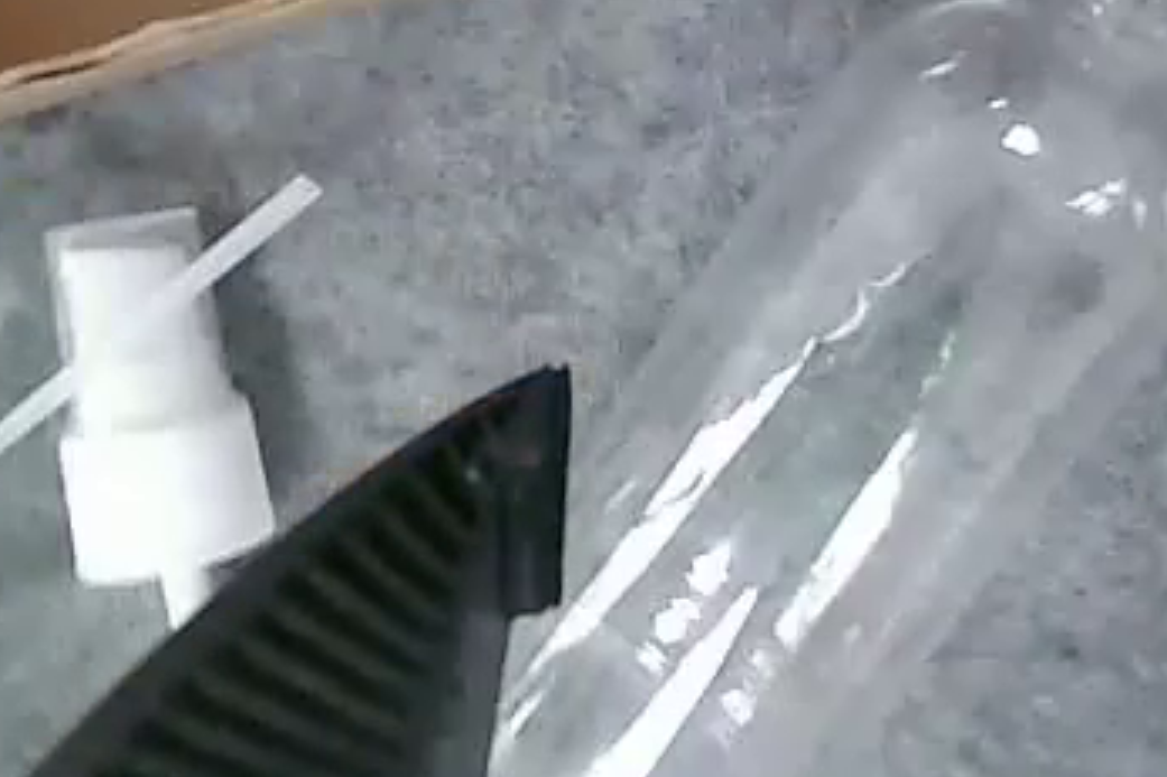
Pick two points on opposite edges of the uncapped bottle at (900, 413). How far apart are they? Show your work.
Physical span ≈ 4.8 cm
Endpoints: (701, 276), (1036, 507)
Span in pixels = √((1036 − 701)² + (507 − 276)²) = 407 px
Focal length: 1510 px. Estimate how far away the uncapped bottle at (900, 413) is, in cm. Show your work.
Depth = focal length × physical span ÷ span in pixels = 1510 × 4.8 ÷ 407 = 17.8 cm
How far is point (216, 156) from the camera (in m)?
0.19
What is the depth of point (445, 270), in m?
0.19
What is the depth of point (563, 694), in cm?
19.4
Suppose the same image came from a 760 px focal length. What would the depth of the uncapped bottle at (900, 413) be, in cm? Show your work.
Depth = focal length × physical span ÷ span in pixels = 760 × 4.8 ÷ 407 = 9.0 cm
